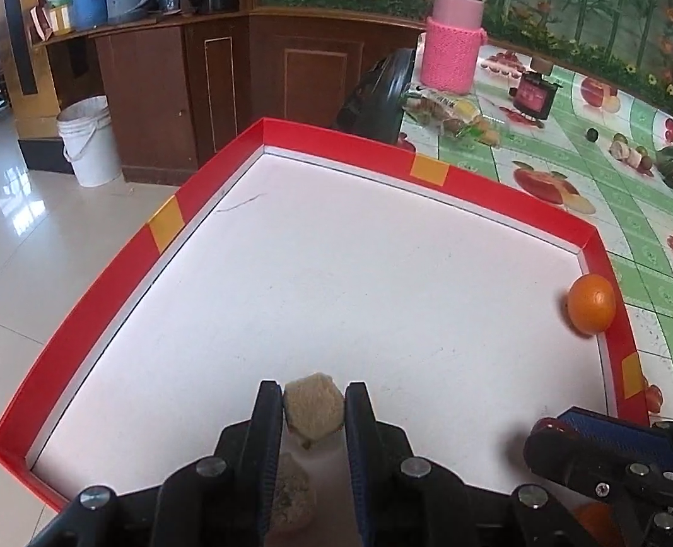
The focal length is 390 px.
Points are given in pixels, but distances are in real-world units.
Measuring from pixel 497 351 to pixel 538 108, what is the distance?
0.45m

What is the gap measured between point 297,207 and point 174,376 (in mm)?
128

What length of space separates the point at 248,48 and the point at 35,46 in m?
1.01

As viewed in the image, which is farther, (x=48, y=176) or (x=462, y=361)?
(x=48, y=176)

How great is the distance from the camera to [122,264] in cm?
15.3

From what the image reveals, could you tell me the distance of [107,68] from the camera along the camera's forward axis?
3.852 ft

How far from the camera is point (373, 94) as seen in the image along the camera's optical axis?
1.439 ft

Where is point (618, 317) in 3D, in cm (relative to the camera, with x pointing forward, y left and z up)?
(18.6, -16.8, -2.4)

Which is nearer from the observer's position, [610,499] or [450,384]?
[610,499]

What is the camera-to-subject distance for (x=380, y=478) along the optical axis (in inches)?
3.00

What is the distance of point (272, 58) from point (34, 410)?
1.43 meters

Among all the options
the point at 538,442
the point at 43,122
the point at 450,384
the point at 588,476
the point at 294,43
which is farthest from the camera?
the point at 43,122

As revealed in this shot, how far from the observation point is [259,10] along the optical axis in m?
1.13

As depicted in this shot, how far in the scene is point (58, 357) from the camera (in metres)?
0.12

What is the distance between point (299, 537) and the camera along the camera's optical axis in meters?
0.11

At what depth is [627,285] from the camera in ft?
0.80

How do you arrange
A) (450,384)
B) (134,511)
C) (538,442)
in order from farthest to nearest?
(450,384), (538,442), (134,511)

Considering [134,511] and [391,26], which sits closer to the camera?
[134,511]

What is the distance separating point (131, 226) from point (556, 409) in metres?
1.52

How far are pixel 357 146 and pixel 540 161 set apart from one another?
23.8cm

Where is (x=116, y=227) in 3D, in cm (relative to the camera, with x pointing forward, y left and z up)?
(134.7, 85.9, 19.0)

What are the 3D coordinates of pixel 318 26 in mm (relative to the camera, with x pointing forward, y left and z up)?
(1145, 50, 849)

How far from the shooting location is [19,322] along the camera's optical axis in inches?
38.80
